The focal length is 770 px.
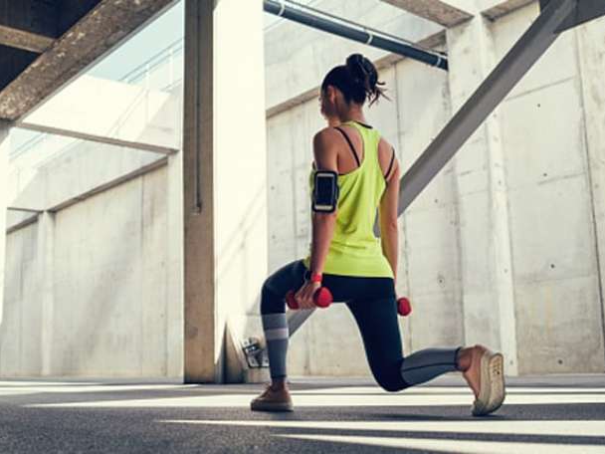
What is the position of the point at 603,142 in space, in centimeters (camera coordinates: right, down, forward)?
(365, -102, 935)

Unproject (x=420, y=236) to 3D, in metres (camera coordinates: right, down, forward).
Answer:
(1.79, 0.14, 11.68)

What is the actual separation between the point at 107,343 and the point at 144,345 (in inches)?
70.5

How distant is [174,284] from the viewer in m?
16.0

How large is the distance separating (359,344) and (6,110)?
7.41m

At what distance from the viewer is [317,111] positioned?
1373cm

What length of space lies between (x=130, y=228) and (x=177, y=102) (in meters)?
3.80

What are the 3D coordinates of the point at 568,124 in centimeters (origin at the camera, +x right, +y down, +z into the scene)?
(338, -130, 980)

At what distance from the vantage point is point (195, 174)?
760cm

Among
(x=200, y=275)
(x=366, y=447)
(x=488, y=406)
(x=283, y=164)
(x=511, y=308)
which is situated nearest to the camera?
(x=366, y=447)

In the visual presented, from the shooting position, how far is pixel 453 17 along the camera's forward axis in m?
10.9

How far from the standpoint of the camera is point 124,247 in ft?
60.0

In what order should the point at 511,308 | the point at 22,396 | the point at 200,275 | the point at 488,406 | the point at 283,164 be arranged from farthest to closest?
the point at 283,164 > the point at 511,308 > the point at 200,275 > the point at 22,396 > the point at 488,406

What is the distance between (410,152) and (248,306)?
17.8 feet

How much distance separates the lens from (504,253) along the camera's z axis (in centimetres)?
1017

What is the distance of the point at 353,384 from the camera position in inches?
254

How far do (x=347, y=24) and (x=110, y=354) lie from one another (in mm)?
10280

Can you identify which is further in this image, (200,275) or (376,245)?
(200,275)

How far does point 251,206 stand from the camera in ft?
24.9

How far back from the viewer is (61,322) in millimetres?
20532

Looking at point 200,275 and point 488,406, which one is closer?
point 488,406

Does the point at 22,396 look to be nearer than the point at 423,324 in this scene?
Yes

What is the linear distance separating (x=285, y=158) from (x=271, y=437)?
40.0 feet
